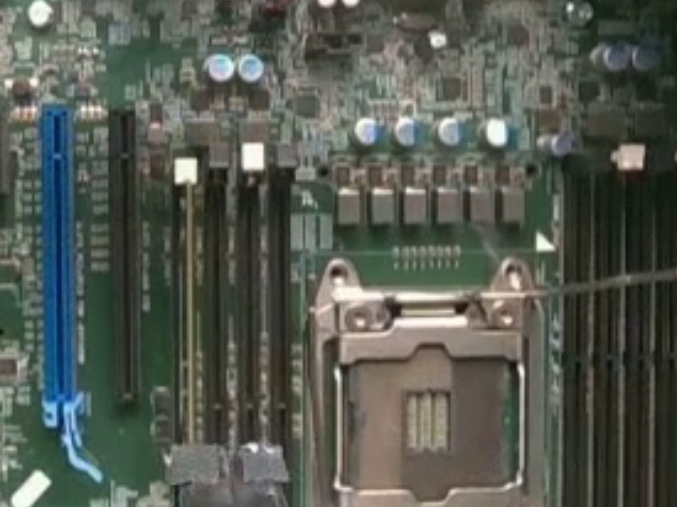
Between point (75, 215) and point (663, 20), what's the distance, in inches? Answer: 7.9 inches.
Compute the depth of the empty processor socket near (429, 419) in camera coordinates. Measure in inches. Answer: 12.8 inches.
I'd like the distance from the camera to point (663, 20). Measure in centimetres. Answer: 33.1 centimetres.
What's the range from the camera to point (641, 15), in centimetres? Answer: 32.9 centimetres.
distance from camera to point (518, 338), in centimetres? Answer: 32.5 centimetres.
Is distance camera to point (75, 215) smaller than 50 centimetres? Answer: Yes.
